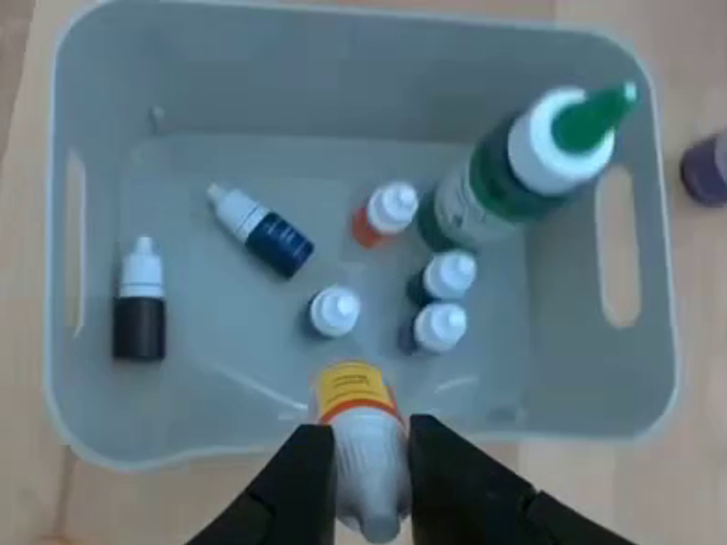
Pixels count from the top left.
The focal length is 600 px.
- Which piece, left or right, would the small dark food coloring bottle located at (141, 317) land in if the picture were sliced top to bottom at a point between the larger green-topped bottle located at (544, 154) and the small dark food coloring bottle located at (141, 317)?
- left
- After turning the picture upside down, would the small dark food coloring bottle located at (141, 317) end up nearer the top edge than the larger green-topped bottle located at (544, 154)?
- yes
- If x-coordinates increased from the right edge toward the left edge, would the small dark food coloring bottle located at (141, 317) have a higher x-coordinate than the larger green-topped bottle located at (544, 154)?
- yes
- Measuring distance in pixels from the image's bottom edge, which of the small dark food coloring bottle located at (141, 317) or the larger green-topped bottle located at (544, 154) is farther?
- the larger green-topped bottle
